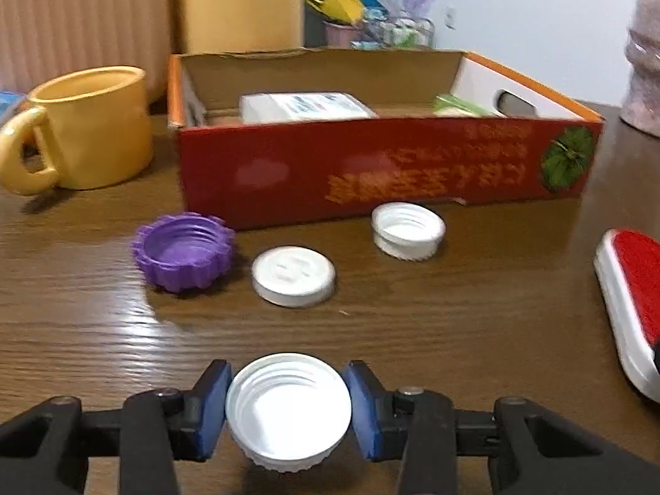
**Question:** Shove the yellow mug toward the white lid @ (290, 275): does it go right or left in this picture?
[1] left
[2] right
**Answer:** 2

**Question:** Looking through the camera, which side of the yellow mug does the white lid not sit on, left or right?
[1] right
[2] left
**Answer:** 2

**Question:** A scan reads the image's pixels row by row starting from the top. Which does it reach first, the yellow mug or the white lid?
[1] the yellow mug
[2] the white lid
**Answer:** 1

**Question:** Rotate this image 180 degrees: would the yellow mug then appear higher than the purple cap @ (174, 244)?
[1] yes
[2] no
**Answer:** 2

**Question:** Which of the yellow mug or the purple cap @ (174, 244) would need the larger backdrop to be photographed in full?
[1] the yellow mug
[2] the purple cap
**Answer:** 1

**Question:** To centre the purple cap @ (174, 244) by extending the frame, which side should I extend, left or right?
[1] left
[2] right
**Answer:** 1

